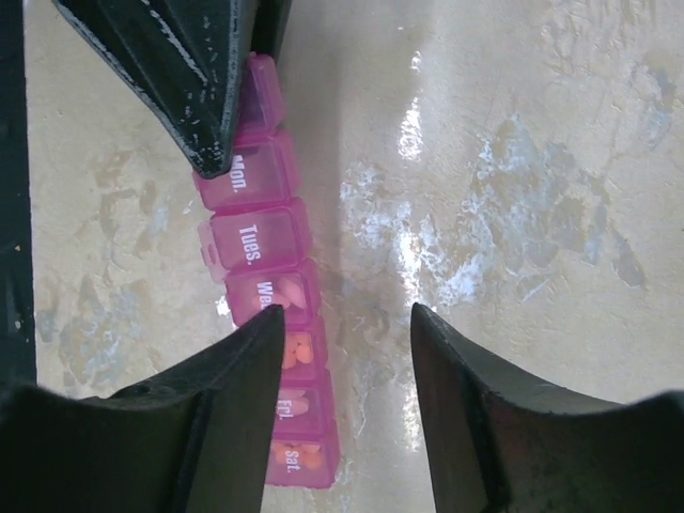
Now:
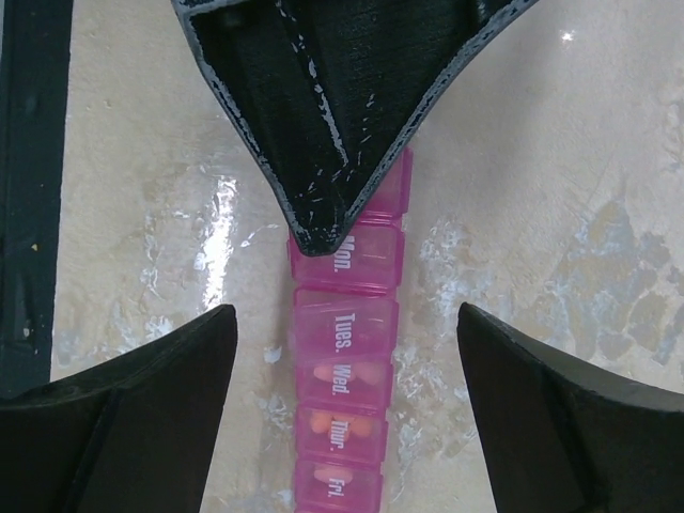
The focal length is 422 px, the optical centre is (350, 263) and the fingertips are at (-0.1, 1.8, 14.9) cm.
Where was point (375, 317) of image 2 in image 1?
[276, 227]
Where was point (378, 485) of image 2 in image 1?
[326, 406]
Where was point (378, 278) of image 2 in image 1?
[272, 191]
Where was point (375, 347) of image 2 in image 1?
[285, 259]
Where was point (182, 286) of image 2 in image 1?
[138, 257]
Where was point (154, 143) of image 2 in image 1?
[101, 138]
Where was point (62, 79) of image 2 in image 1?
[22, 100]
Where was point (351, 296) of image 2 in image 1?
[254, 213]
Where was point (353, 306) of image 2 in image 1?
[254, 218]
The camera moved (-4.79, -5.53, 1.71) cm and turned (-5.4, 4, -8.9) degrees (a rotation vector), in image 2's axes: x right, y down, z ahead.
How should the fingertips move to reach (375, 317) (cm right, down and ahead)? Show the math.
Match in image 1: (276, 227)
Lens distortion: small
Corrected for the turn = (276, 227) rotated by (5.4, -4, 8.9) degrees = (254, 172)
Parallax in y = 172 - 317 = -145 px
Pixels from centre = 172 - 263 = -91 px
Depth = (focal length * move down - pixels from centre * move ahead) / parallax = (422 * (-5.53) - (-91) * 1.71) / (-145) = (-2333.66 - (-155.61)) / (-145) = -2178.05 / (-145) = 15.0 cm
Right of the camera = (x - centre x) * depth / focal length = (375 - 350) * 15.0 / 422 = 0.9 cm
Down from the camera = (y - centre y) * depth / focal length = (317 - 263) * 15.0 / 422 = 1.9 cm
From the fingertips = (right, down, depth) - fingertips = (0.9, 1.9, 15.0) - (-0.1, 1.8, 14.9) = (1.0, 0.1, 0.1) cm
Between the fingers? yes
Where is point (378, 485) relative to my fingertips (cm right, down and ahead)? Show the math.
Match in image 1: (326, 406)
Lens distortion: small
Corrected for the turn = (326, 406) rotated by (5.4, -4, 8.9) degrees = (279, 356)
Parallax in y = 356 - 485 = -129 px
Pixels from centre = 356 - 263 = 93 px
Depth = (focal length * move down - pixels from centre * move ahead) / parallax = (422 * (-5.53) - 93 * 1.71) / (-129) = (-2333.66 - 159.03) / (-129) = -2492.69 / (-129) = 19.3 cm
Right of the camera = (x - centre x) * depth / focal length = (378 - 350) * 19.3 / 422 = 1.3 cm
Down from the camera = (y - centre y) * depth / focal length = (485 - 263) * 19.3 / 422 = 10.2 cm
From the fingertips = (right, down, depth) - fingertips = (1.3, 10.2, 19.3) - (-0.1, 1.8, 14.9) = (1.4, 8.4, 4.4) cm
Between the fingers? no
